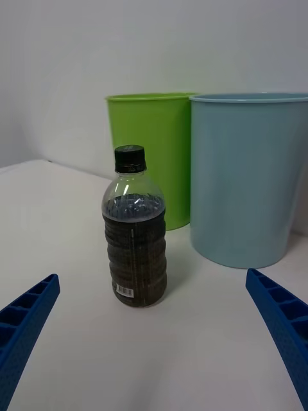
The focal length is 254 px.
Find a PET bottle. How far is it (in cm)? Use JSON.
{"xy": [133, 231], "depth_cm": 24.9}
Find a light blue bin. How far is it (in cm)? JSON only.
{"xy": [247, 179], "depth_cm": 29.2}
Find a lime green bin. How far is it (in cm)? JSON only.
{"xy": [150, 155], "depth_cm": 37.9}
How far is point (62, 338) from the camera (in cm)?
26.6
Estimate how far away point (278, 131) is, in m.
0.261
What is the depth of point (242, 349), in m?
0.248
